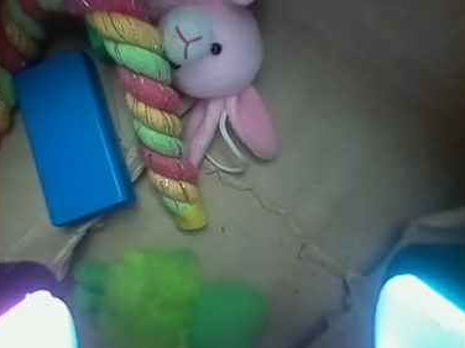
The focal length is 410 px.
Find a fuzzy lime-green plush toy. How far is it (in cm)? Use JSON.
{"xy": [167, 311], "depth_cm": 14.9}
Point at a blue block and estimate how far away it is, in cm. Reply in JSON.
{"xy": [74, 135], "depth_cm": 15.7}
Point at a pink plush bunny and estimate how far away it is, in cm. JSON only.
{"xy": [199, 26], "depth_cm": 13.9}
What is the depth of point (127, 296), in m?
0.150
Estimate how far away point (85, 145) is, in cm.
15.6
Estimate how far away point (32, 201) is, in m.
0.173
